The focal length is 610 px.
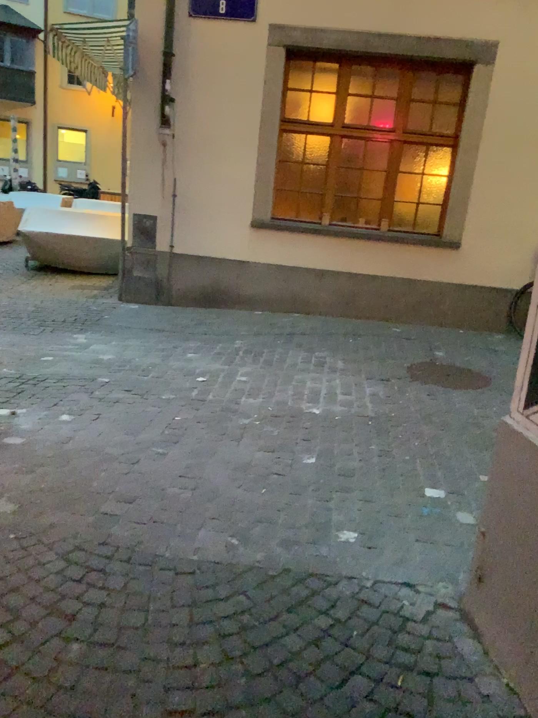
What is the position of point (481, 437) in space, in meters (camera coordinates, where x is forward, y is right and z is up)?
(3.89, 1.35, -0.50)

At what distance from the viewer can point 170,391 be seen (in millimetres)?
4374

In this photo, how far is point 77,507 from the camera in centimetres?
263

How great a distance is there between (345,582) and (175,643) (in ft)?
2.27

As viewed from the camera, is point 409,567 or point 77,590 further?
point 409,567

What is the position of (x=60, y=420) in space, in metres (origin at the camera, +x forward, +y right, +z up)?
(3.62, -1.23, -0.37)

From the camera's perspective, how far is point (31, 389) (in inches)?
165

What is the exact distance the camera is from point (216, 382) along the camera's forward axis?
4.67 m

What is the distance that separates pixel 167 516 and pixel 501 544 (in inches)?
54.5

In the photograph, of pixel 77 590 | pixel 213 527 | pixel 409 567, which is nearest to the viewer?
pixel 77 590

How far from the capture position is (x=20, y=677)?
5.54 ft

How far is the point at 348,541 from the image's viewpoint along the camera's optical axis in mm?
2551

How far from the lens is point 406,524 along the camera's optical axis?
8.91ft

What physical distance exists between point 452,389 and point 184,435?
2365mm

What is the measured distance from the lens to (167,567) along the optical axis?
2279 mm

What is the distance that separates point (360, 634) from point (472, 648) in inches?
14.0

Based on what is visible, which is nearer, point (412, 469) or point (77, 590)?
point (77, 590)

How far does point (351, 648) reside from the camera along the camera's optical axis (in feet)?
6.34

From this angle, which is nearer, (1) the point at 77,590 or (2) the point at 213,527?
(1) the point at 77,590

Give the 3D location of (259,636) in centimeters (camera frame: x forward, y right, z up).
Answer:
(196, -3, -89)

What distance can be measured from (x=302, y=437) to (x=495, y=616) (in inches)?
74.5

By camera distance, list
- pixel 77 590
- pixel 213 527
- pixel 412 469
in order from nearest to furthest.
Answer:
pixel 77 590 < pixel 213 527 < pixel 412 469

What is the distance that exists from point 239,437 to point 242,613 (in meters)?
1.61
